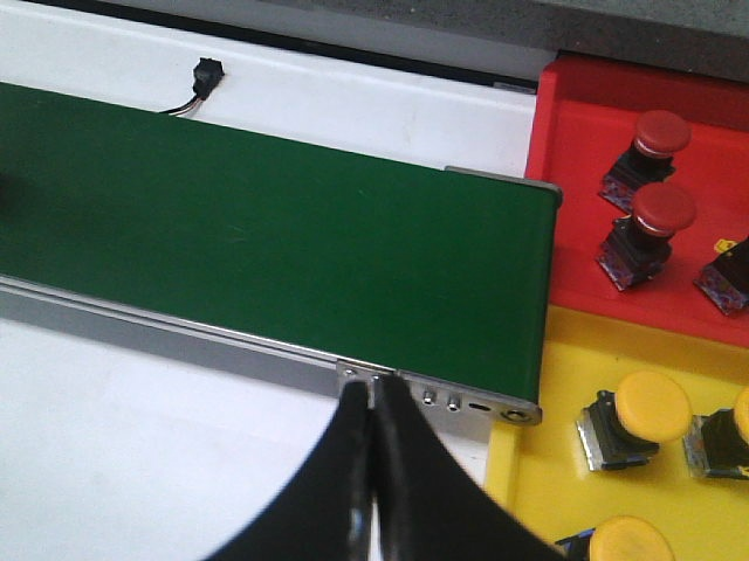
A person stands in front of the camera, facing it. Which of their hands, left or right, is nearer to the yellow button seen at (653,409)? left
Looking at this photo's reflection in a mirror, which side of the picture is the red tray seen at (591,102) on, left or right? left
